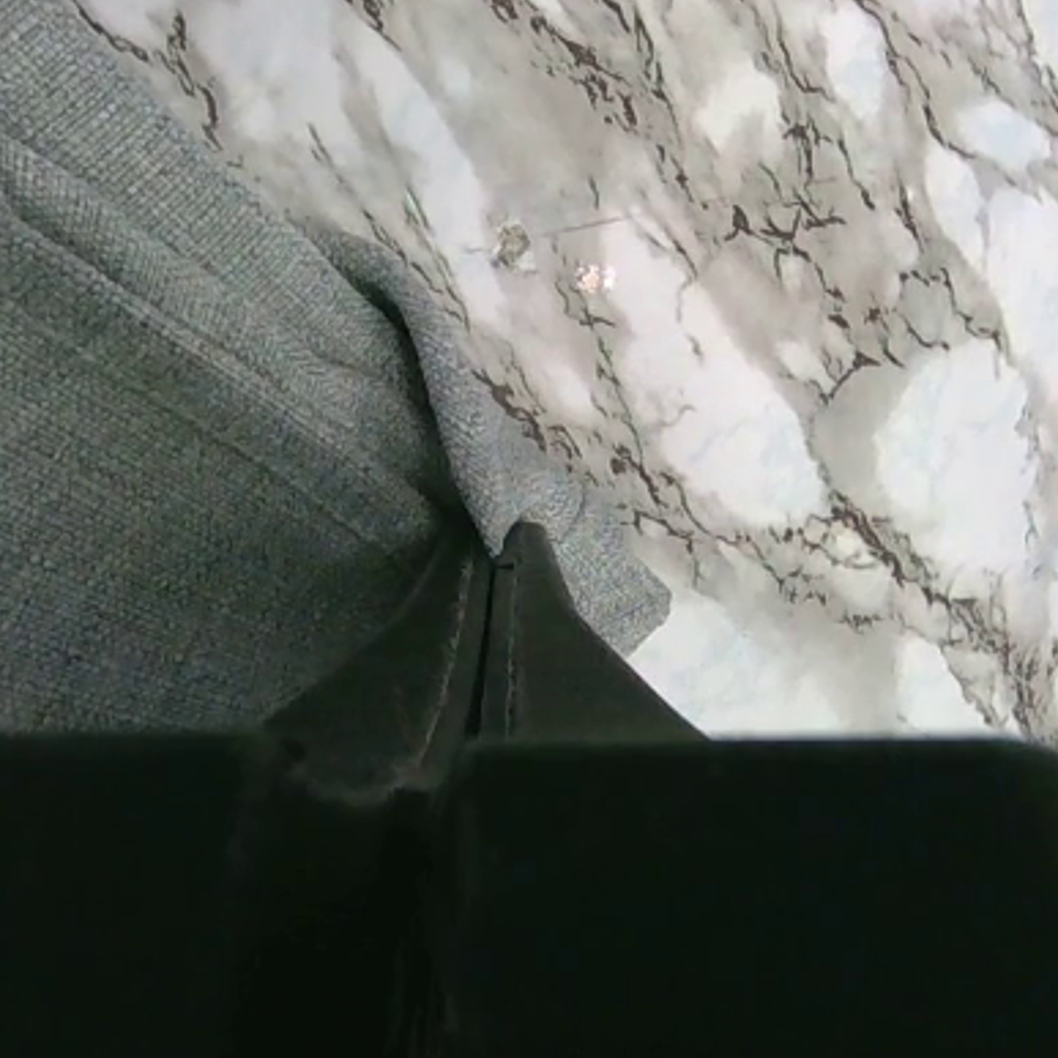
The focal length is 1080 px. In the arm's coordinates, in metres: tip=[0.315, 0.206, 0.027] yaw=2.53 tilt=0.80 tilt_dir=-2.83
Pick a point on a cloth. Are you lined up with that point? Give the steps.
Cloth: at (47, 441)
Going straight down, the gripper lands at: (450, 516)
Offset right in the picture: about -0.055 m
Offset up in the picture: about 0.024 m
Picture right, in the arm's axes = (cos(yaw), sin(yaw)) = (cos(2.53), sin(2.53)) = (-0.819, 0.574)
Picture up, in the arm's axes = (-sin(yaw), cos(yaw)) = (-0.574, -0.819)
Move = offset right * picture right + offset up * picture up = -0.055 * (-0.819, 0.574) + 0.024 * (-0.574, -0.819) = (0.031, -0.051) m
New position = tip + move = (0.315, 0.206) + (0.031, -0.051) = (0.346, 0.155) m
Length of the move = sqrt(0.031^2 + (-0.051)^2) = 0.060 m
Lined up (within 0.02 m)? 0.060 >= 0.02, so no
